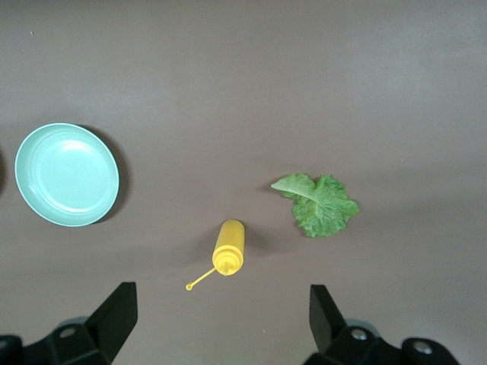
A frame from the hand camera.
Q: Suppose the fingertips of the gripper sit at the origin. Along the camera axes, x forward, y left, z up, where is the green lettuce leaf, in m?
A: (0.388, -0.158, 0.013)
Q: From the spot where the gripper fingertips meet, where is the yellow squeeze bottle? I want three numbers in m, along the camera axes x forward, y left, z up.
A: (0.285, 0.013, -0.040)
